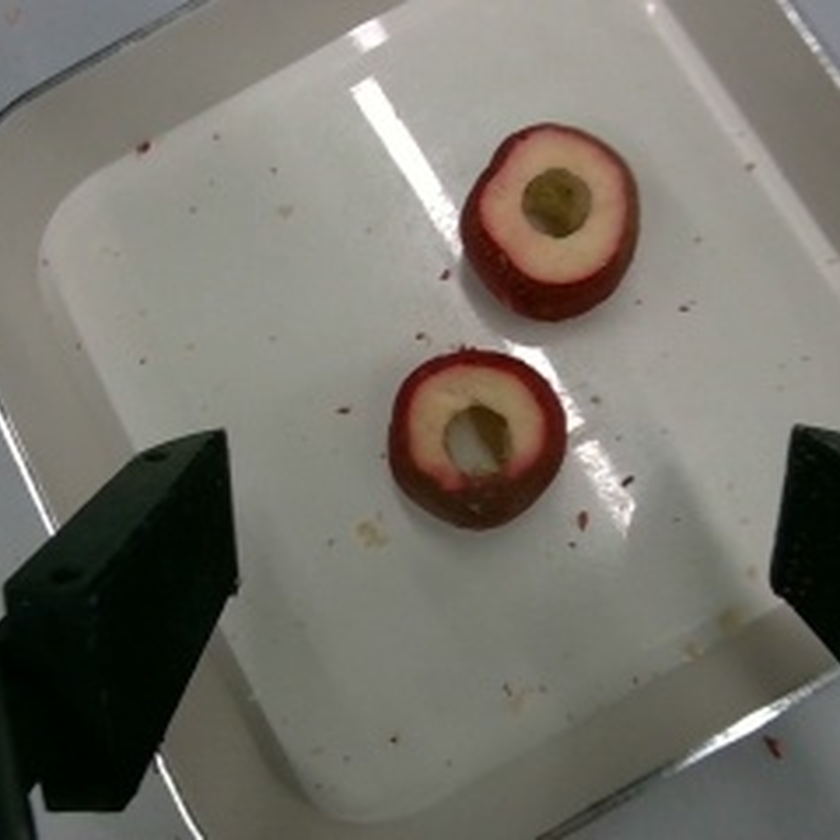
To grasp the red cored fruit near (547, 225), the gripper must open about 2.7 centimeters.
Seen from the camera, the tray lies at a depth of 14.4 centimeters.
